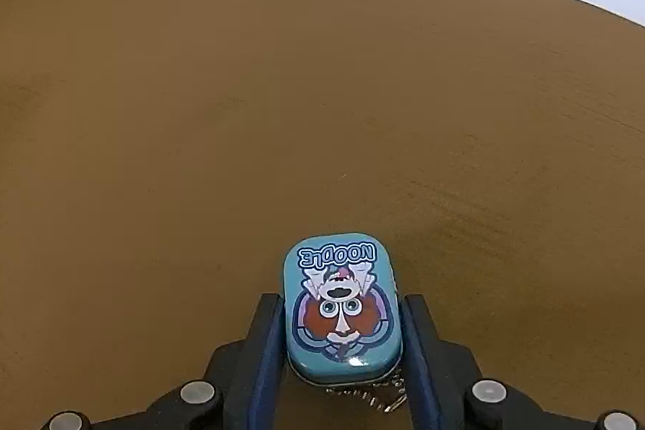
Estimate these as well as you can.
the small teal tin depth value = 96 mm
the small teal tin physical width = 25 mm
